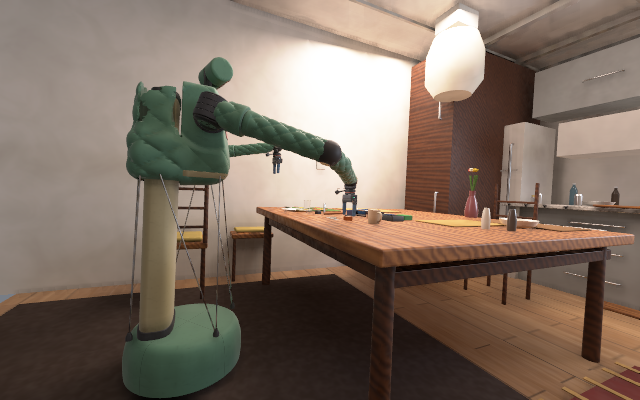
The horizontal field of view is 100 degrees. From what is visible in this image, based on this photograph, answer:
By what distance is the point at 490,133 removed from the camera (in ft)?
10.600

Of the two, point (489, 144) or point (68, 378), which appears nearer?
point (68, 378)

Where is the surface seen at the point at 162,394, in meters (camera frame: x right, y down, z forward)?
(-0.661, 0.816, 1.124)

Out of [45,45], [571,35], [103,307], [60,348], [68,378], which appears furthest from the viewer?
[571,35]

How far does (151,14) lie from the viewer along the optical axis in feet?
8.117

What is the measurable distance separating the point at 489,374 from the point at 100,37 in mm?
3751

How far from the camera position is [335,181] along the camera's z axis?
332.4 centimetres

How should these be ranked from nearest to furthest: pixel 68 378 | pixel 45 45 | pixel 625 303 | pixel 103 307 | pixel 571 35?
pixel 68 378 < pixel 103 307 < pixel 45 45 < pixel 625 303 < pixel 571 35

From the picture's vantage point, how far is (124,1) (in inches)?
94.02

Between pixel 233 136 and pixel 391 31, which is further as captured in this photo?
pixel 391 31

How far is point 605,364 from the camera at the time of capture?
1.552 metres

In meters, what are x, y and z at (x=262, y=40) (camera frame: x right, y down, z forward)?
(-0.621, -1.722, 2.892)

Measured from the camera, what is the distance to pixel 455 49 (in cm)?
257.3

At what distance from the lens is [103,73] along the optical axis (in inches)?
92.49

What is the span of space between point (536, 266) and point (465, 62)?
2095 mm

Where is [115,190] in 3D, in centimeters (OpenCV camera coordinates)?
(-184.7, -8.6, 241.9)

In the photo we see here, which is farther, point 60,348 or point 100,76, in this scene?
point 100,76

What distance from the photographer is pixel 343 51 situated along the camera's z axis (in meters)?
3.293

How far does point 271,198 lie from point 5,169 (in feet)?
7.056

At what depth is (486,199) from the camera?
325.2 cm

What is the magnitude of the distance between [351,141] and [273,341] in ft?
8.139

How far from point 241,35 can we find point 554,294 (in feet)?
13.631

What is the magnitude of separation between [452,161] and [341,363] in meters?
2.445
